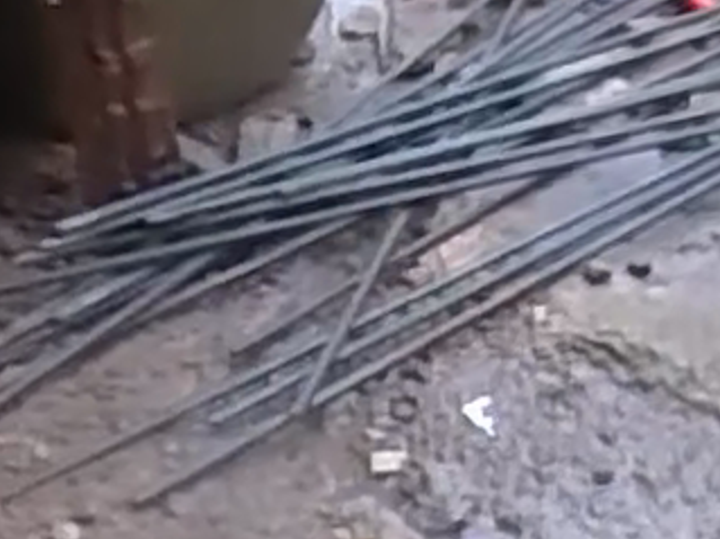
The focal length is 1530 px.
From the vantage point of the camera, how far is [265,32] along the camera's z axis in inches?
52.16

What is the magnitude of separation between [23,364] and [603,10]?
2.086 ft

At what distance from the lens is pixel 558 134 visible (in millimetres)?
1254

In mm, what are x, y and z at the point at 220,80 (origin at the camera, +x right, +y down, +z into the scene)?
(-123, -167, 1351)

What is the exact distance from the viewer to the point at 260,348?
1.094 metres

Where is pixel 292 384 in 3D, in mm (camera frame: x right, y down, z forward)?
(-47, 80, 1061)

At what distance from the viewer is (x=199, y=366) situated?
1.095 m

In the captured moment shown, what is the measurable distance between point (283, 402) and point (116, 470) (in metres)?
0.122

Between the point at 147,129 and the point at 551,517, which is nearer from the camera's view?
the point at 551,517

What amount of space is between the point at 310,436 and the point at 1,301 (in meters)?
0.279

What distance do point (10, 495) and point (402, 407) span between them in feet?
0.876

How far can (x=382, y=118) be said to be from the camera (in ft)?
4.327

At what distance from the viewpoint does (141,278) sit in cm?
114.4

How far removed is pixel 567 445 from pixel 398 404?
12.2 centimetres

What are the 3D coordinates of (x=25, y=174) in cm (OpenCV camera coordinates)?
(-28.0, -7.9, 128.7)

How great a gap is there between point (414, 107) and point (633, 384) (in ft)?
1.262

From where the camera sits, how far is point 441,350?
1.084 m

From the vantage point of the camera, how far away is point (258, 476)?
0.997 metres

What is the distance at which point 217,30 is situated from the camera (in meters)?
1.303
